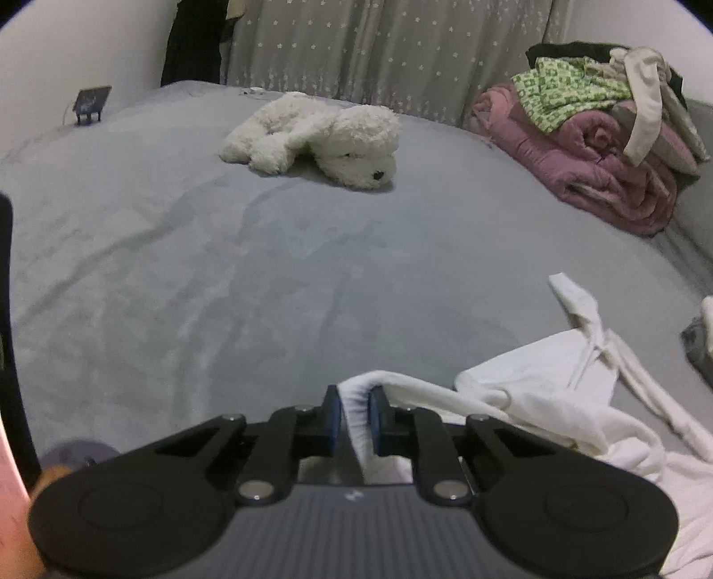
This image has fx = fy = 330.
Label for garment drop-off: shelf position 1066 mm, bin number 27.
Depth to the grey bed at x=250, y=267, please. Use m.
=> About 0.261 meters.
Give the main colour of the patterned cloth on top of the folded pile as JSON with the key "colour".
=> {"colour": "green"}
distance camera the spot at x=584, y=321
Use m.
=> About 0.291 meters.
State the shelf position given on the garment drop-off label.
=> The shelf position is 1066 mm.
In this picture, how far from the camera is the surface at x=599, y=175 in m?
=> About 0.663 meters.
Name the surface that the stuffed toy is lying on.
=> It is lying on a bed with a grey cover.
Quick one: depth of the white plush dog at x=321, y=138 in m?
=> About 0.386 meters.
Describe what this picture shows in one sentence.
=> A black gripper holds a white garment over a grey bed, with a white stuffed dog and a pile of folded bedding and cloth farther back near a curtain.
